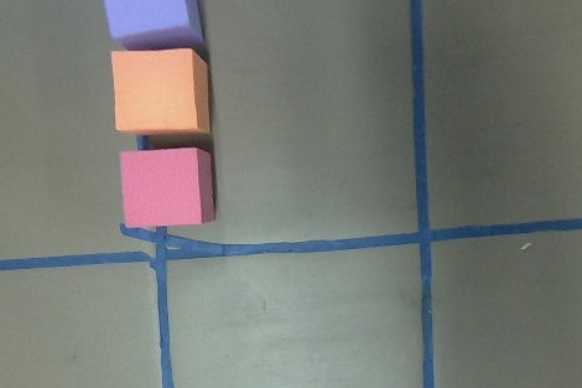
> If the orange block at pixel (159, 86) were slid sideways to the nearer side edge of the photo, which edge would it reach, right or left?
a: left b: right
a
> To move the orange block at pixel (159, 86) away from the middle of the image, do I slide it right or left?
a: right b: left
b
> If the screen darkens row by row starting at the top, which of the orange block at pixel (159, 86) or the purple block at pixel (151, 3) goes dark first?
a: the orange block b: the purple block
b
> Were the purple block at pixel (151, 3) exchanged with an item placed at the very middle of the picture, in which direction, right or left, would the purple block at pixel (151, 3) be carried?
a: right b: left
a
